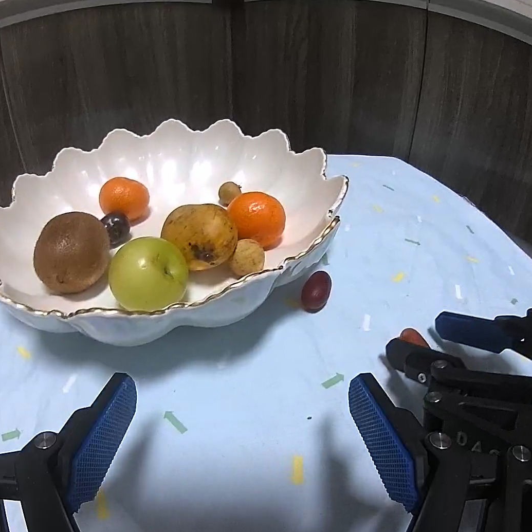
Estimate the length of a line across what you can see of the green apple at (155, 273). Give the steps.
Physical size ~ 4.7 cm
Endpoints: (108, 273), (188, 273)
Apparent size = 188 - 108 = 80 px
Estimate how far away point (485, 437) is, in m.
0.071
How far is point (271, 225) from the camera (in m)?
0.218
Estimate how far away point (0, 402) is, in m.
0.147
